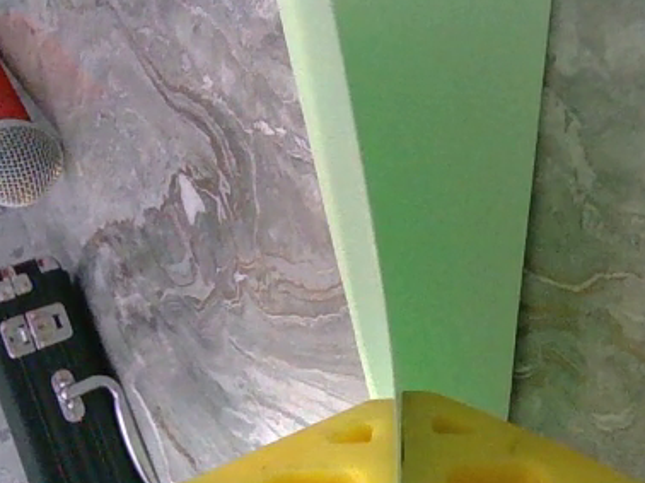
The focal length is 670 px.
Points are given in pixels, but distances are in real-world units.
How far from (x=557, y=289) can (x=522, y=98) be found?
3.0cm

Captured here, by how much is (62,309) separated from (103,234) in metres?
0.134

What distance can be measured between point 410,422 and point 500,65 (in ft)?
0.168

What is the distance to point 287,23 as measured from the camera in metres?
0.144

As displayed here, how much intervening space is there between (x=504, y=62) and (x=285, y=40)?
0.223 feet

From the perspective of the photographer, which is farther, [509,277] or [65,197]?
[65,197]

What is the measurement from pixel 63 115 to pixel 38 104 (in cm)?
7.3

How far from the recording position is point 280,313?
202mm

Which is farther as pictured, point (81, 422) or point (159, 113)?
point (81, 422)

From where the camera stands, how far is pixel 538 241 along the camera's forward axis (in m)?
0.102

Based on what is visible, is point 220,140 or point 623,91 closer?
point 623,91

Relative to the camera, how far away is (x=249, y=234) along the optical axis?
204 millimetres

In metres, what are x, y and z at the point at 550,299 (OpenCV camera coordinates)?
(0.036, 0.009, 0.104)

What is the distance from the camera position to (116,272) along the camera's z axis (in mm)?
393

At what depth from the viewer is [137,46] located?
0.780ft

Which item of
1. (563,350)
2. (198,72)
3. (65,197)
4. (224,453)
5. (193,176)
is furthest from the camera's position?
(65,197)

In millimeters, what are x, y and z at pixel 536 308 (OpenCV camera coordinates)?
(35, 11, 107)

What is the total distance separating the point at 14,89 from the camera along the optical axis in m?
0.504

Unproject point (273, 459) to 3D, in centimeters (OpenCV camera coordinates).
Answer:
(-0.5, 2.4, 7.6)

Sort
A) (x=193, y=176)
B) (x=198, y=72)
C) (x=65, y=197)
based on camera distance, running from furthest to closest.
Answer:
(x=65, y=197) → (x=193, y=176) → (x=198, y=72)

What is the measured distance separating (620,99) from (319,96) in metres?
0.069

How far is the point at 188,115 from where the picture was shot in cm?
21.6

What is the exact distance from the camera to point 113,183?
331 mm
